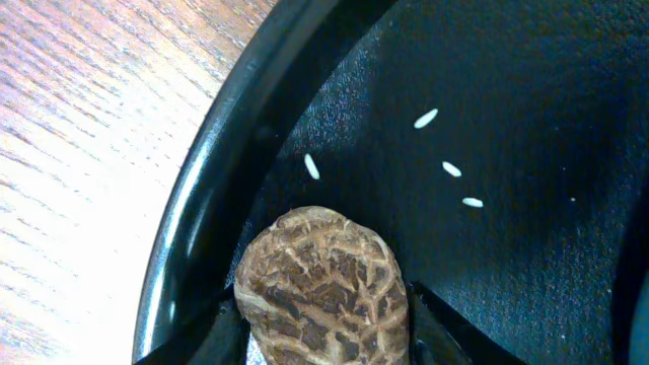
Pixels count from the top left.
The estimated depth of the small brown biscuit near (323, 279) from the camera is 7.4cm.
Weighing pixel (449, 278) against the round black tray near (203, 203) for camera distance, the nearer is the round black tray near (203, 203).
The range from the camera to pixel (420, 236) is 9.5cm.
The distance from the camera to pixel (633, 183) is 9.6cm.
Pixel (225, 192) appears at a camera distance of 7.4cm.
